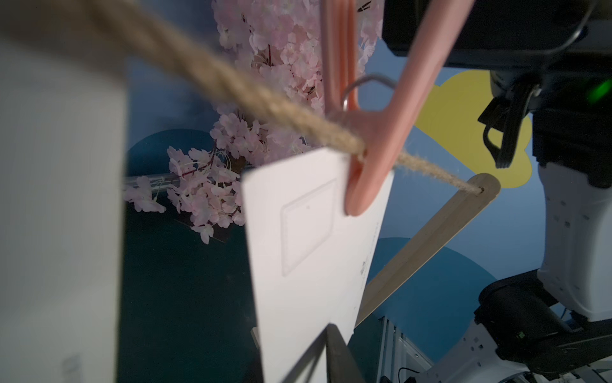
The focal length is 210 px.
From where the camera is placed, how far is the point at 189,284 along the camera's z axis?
0.443 meters

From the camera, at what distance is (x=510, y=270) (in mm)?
571

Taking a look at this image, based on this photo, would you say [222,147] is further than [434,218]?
Yes

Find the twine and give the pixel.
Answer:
(262, 99)

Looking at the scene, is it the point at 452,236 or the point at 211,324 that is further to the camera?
the point at 211,324

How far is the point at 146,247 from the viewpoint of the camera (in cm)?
44.8

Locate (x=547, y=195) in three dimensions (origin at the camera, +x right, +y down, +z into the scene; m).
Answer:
(0.251, -0.008, 0.219)

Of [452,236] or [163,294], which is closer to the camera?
[452,236]

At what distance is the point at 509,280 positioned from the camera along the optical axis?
307mm

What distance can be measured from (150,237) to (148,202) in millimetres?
212

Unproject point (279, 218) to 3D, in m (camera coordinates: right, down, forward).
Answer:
(-0.005, 0.003, 0.049)

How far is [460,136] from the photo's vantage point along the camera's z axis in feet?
1.727

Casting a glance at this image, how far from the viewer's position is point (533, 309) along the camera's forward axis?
0.274m

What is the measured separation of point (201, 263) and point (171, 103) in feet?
1.062

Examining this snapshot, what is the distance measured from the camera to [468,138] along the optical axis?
0.523 meters

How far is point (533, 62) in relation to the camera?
3.29 inches

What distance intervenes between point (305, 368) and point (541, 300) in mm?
380

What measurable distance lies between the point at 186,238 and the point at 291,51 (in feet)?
1.432
